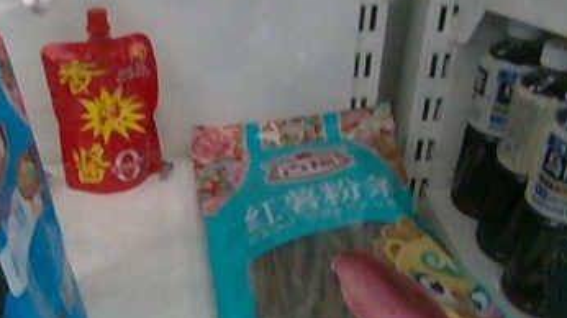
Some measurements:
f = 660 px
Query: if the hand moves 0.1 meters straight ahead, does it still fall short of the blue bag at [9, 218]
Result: Yes
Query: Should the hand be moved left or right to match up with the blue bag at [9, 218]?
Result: Left
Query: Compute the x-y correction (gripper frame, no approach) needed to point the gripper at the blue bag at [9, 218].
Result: Left by 0.117 meters; down by 0.154 meters
